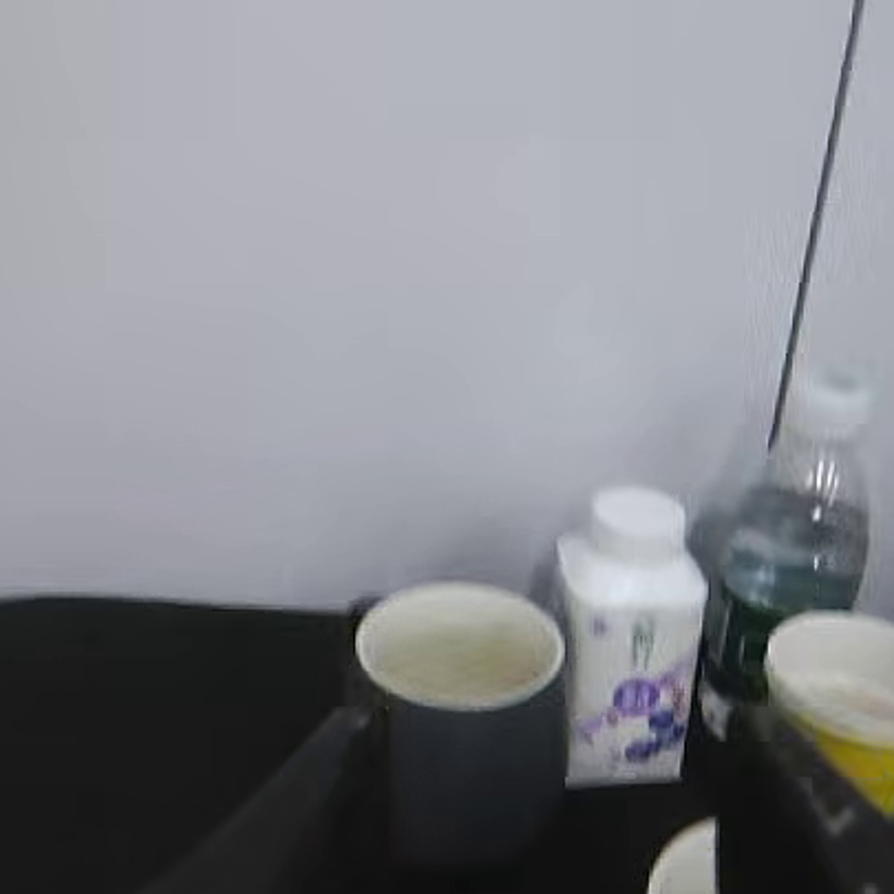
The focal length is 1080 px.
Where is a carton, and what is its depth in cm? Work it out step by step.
Location: (632, 634)
Endpoints: (627, 488), (641, 782)
Size in pixels = sqrt((641 - 627)^2 + (782 - 488)^2) = 294 px
True size: about 12.7 cm
Depth = focal length * true size / size in pixels = 1080 * 12.7 / 294 = 46.7 cm
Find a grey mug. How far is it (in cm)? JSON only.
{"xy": [458, 718], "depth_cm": 37.8}
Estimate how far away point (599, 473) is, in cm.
54.6
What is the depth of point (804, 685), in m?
0.448
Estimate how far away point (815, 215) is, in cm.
48.9
